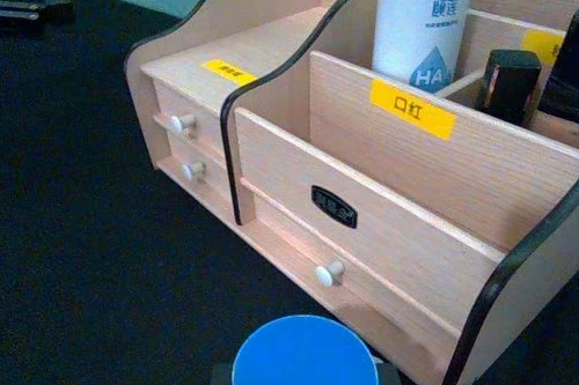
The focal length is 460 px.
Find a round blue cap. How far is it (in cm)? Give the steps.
Pixel: (305, 376)
Edges: (233, 382), (378, 382)
Span in pixels = 378 - 233 = 145 px
Real span ≈ 4.6 cm
Depth = focal length × real span / span in pixels = 460 × 4.6 / 145 = 14.6 cm
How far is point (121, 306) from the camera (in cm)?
26.8
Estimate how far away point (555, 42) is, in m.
0.214
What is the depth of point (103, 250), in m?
0.304
